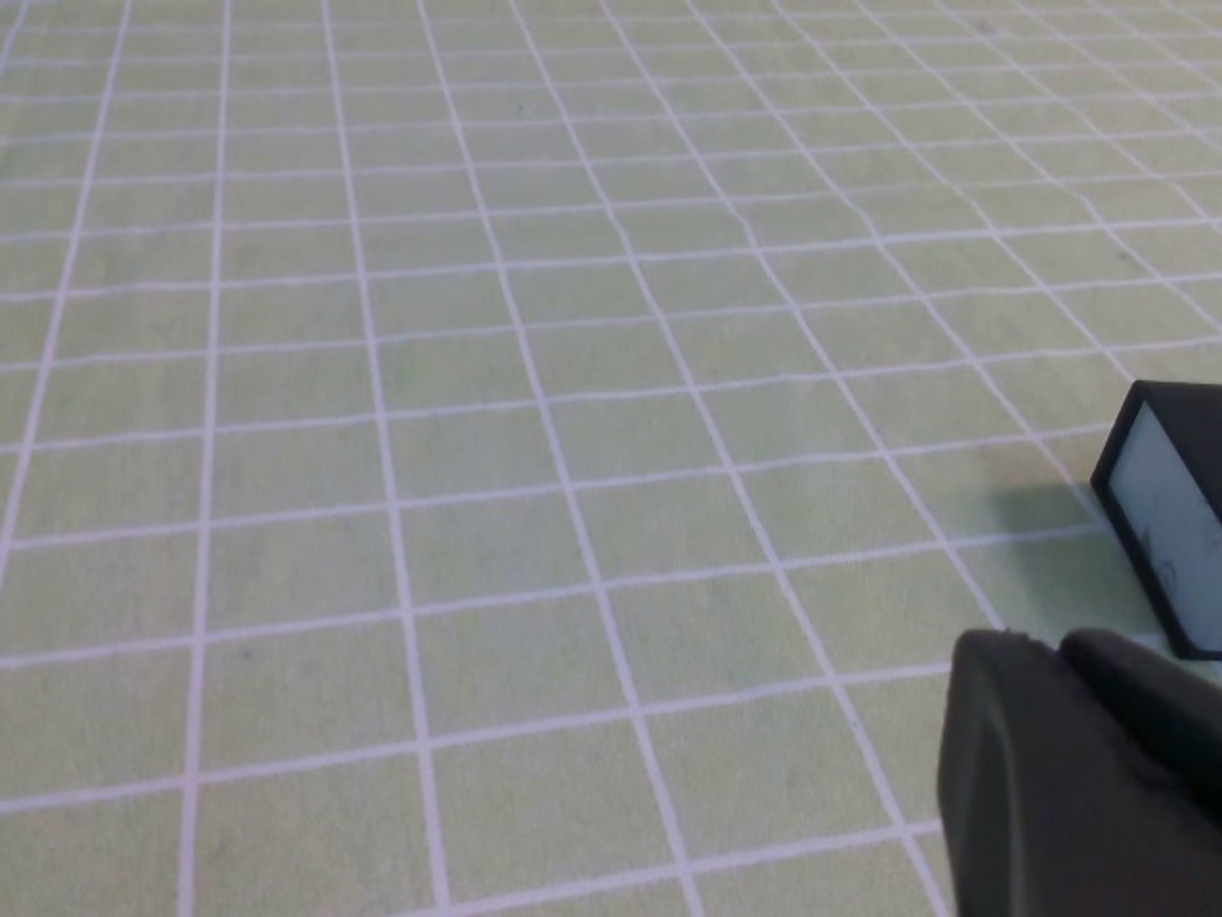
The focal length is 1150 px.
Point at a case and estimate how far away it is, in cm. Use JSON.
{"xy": [1169, 520], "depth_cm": 28.2}
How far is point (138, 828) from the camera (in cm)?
22.9
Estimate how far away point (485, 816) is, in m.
0.235
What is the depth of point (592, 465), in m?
0.320
